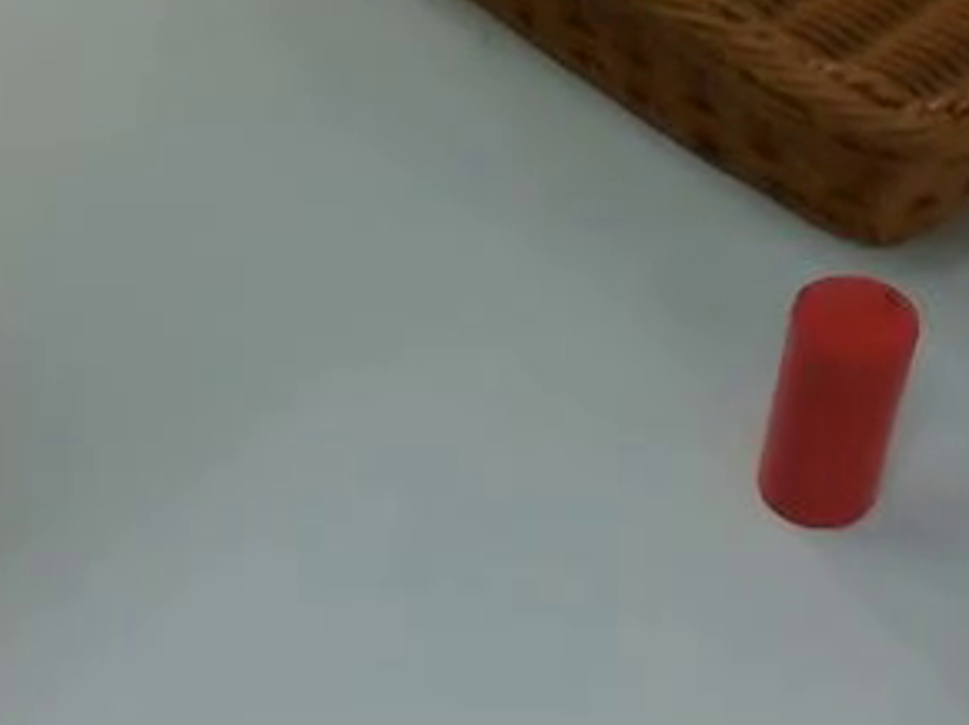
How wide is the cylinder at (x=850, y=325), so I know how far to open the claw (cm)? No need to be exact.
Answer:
It's about 3 cm across.
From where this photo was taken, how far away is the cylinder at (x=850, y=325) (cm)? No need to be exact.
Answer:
I'd say 46 cm.
